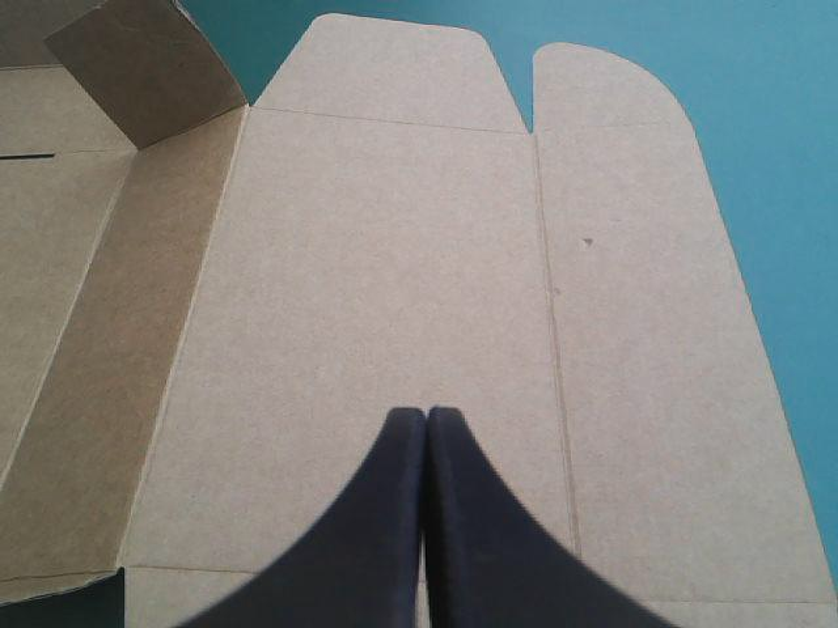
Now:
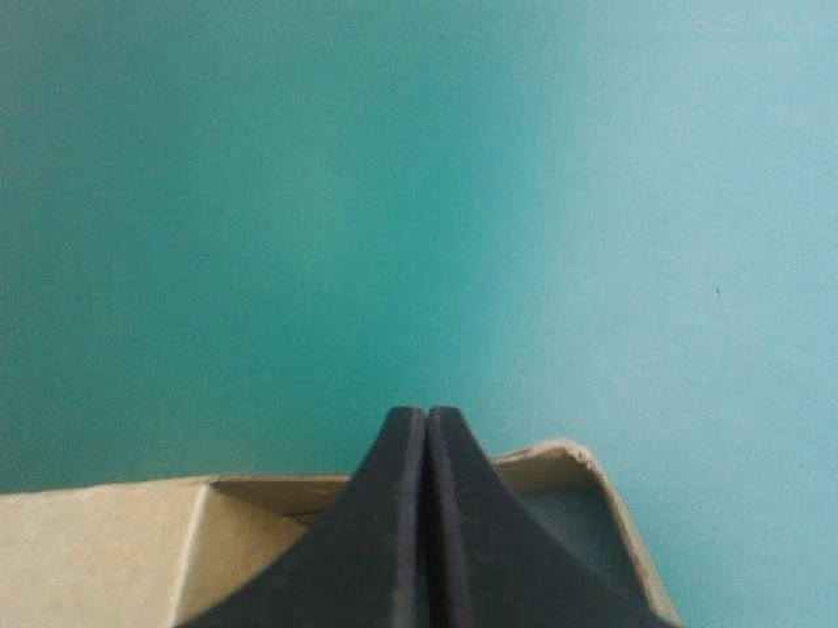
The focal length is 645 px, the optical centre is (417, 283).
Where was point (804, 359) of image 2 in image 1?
[558, 165]
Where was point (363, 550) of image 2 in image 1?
on the gripper
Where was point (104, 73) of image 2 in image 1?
out of view
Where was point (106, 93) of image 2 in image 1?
out of view
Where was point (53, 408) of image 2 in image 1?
out of view
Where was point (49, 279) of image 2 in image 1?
out of view
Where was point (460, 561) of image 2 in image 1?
on the gripper
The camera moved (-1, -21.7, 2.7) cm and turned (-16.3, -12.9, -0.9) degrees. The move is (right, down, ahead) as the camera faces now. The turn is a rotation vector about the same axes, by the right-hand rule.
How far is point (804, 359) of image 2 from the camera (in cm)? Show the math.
Match in image 1: (558, 165)
Lens distortion: small
Without the rotation = (558, 165) rotated by (16.3, 12.9, 0.9) degrees = (751, -58)
Disparity in y = -58 - 359 = -417 px
Pixels from centre = -58 - 283 = -341 px
Depth = (focal length · move down - pixels from centre · move ahead) / disparity = (645 · (-21.7) - (-341) · 2.7) / (-417) = (-13996.5 - (-920.7)) / (-417) = -13075.8 / (-417) = 31.4 cm
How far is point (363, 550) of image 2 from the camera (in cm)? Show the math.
Match in image 1: it moves with the camera, so can't triangulate
Depth by eye ≈ 7.4 cm
